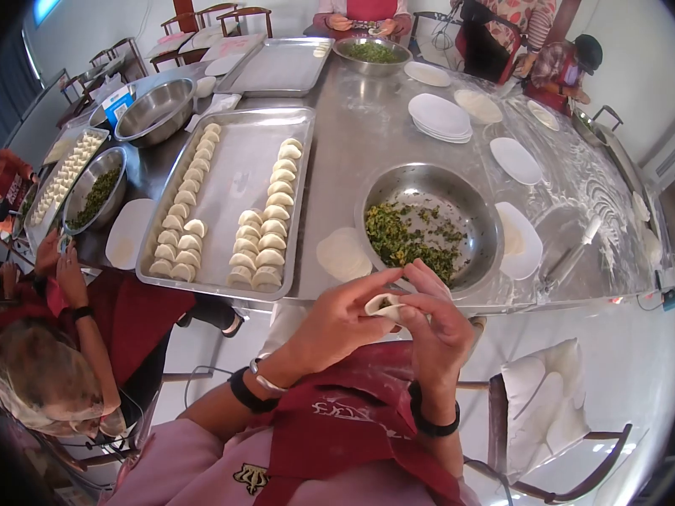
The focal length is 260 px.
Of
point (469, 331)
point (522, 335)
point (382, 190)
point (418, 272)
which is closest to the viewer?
point (469, 331)

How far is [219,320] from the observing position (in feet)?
2.989

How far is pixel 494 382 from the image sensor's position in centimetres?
57.3

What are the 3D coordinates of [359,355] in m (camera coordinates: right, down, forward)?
(0.050, 0.243, 0.576)

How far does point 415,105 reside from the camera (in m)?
0.623

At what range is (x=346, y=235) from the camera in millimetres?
484

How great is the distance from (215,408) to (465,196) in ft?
1.918

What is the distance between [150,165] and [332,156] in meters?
0.666

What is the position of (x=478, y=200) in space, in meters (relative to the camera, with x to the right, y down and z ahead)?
(0.293, -0.107, 0.475)

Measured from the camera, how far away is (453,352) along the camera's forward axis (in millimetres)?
232

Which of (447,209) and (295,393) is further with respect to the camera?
(447,209)

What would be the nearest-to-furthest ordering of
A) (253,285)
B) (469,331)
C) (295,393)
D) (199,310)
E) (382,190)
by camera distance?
1. (469,331)
2. (295,393)
3. (253,285)
4. (382,190)
5. (199,310)

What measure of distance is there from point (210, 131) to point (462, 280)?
71.8 centimetres

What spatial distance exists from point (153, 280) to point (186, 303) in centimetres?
25.3

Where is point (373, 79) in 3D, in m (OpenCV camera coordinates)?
(0.120, -0.608, 0.758)

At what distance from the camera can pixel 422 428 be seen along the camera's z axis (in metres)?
0.266

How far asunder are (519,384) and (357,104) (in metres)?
0.933

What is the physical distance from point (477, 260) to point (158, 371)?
82.7 centimetres

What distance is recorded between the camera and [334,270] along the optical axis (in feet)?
1.575

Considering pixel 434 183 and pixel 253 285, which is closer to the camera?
pixel 253 285

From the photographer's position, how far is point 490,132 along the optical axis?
0.695 meters

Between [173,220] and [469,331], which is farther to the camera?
[173,220]

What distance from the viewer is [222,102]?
633mm
